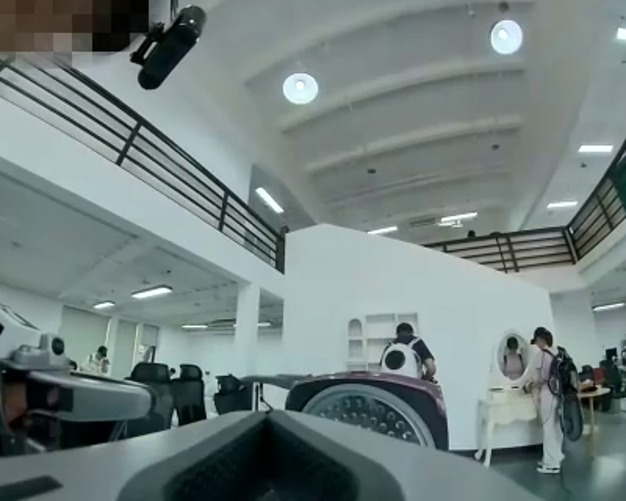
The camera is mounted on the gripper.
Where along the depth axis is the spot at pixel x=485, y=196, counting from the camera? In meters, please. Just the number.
6.83

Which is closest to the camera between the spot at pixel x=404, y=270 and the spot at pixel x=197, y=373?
spot at pixel x=197, y=373

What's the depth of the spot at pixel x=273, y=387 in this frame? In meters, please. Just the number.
2.17

